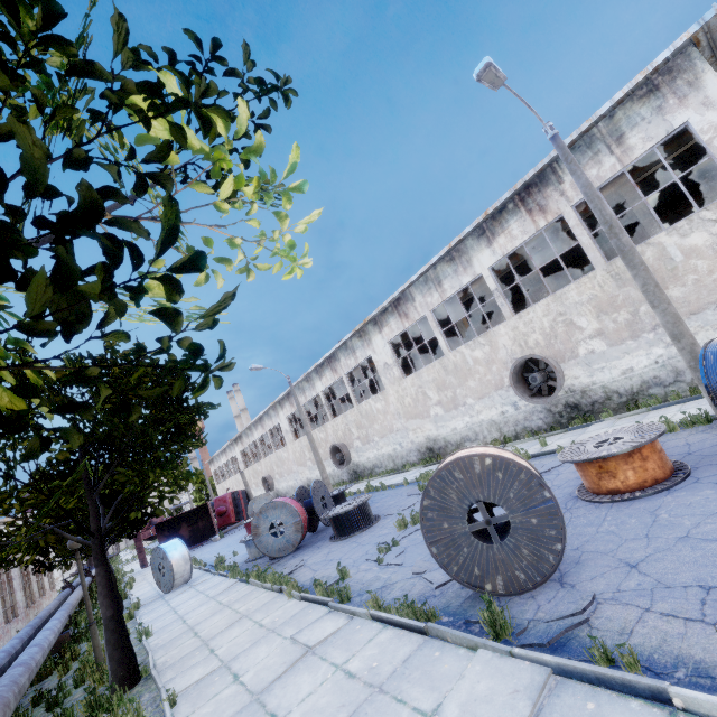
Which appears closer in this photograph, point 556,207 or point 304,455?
point 556,207

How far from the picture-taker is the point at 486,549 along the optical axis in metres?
5.43

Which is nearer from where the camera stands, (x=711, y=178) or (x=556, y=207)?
(x=556, y=207)

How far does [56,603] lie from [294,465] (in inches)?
802

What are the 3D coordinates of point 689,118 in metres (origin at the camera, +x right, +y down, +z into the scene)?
(10.19, -7.39, 11.03)

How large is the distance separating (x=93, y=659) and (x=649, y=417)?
751 inches

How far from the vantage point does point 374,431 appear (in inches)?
1021

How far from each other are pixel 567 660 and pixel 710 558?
2409mm

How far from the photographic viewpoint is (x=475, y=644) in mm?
4449

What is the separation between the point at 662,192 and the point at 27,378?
33.1 m

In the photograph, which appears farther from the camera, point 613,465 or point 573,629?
point 613,465

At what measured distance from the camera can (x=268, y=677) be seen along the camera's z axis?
5.82 m

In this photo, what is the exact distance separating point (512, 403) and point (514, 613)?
13.5m

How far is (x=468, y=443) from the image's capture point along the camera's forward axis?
19672 mm

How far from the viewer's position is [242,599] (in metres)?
10.6

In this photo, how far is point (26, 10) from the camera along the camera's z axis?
2.77 metres

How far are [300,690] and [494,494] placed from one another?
3.97 metres

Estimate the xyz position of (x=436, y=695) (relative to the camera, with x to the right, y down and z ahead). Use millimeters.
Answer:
(878, 3797, 4043)

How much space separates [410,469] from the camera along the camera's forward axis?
22.7 m

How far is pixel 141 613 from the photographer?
14.4 meters

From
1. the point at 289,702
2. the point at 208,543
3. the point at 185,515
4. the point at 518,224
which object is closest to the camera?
the point at 289,702

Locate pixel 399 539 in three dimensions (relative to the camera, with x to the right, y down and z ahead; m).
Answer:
(1.13, 5.02, 9.95)

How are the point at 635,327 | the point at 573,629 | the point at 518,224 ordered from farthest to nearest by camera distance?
the point at 518,224
the point at 635,327
the point at 573,629
